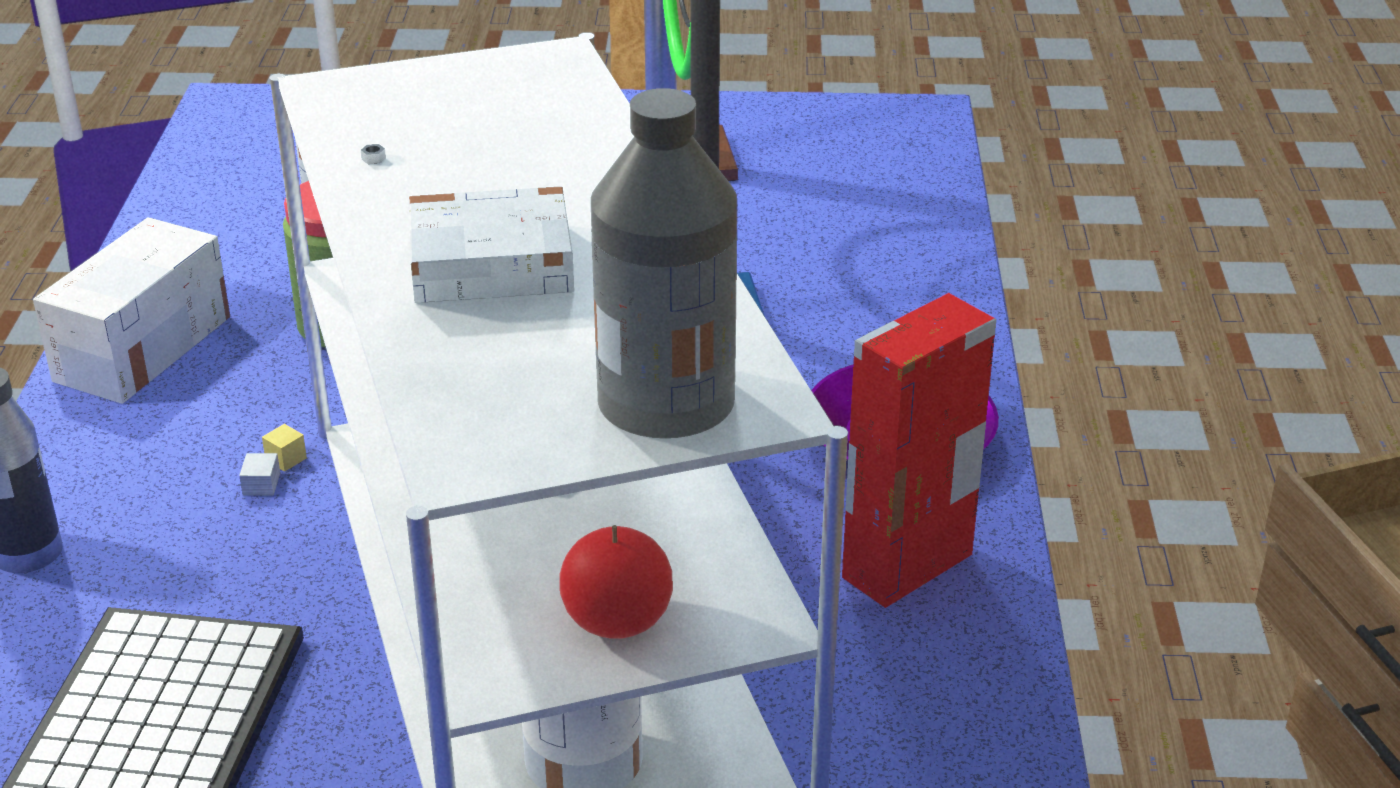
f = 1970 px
### How far is the spot at (x=832, y=654) away from the block at pixel (x=259, y=474)? Round it.
approx. 0.5 metres

### The block at pixel (x=259, y=474) — depth? Round it.
approx. 1.4 metres

### Not the pixel distance, the real one: how far is the spot at (x=571, y=29) from the spot at (x=1388, y=578)? Round it.
approx. 2.7 metres

